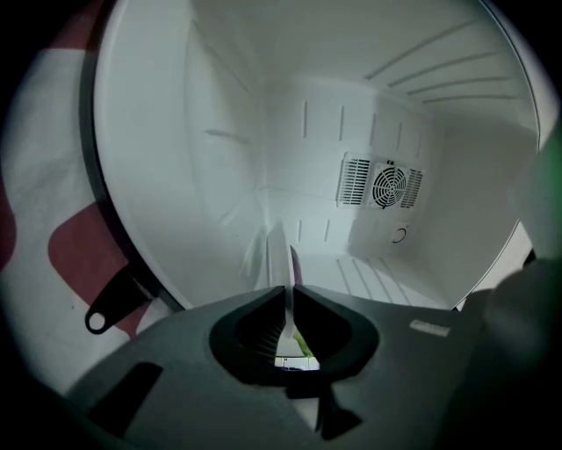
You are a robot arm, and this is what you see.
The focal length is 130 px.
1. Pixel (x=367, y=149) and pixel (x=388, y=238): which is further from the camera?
pixel (x=388, y=238)
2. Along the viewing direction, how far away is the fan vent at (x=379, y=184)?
0.222 metres
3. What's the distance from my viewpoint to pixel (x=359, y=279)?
0.248 metres
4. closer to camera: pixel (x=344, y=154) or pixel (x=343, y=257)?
pixel (x=344, y=154)
